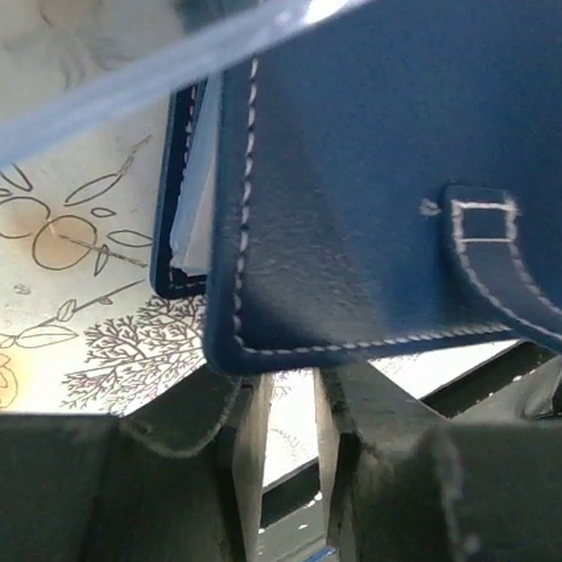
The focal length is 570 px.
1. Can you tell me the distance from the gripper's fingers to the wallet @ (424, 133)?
Around 2.8 inches to the wallet @ (424, 133).
